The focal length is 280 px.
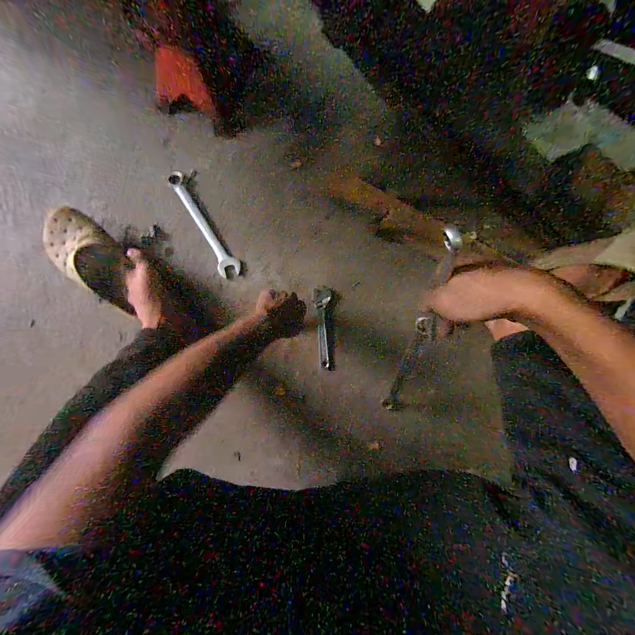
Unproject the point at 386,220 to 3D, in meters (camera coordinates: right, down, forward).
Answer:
(0.120, -0.168, 0.493)

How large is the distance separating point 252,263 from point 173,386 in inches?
13.73

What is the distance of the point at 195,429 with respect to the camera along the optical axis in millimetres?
262

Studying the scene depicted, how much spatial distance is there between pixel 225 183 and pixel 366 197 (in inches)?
10.86

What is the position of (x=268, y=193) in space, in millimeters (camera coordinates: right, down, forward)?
(-94, -235, 540)

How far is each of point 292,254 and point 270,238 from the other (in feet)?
0.176

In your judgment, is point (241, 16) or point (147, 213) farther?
point (147, 213)

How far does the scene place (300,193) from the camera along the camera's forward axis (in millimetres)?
532

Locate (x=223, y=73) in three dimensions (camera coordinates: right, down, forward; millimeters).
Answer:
(-159, -412, 480)

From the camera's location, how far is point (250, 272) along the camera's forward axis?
56.3 centimetres

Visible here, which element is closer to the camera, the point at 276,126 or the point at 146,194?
the point at 276,126

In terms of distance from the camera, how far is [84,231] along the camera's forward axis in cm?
51.2

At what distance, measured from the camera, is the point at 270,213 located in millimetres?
549

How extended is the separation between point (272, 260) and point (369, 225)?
0.195m

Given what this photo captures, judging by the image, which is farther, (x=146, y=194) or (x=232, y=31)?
(x=146, y=194)

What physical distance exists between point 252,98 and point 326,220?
240 mm

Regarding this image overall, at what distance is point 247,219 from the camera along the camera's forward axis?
0.554 m

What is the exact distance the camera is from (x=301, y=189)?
529 mm

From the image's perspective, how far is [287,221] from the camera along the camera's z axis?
54.5 cm

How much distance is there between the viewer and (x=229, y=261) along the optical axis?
56.2 centimetres

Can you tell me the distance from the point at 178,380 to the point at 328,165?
42.6 cm
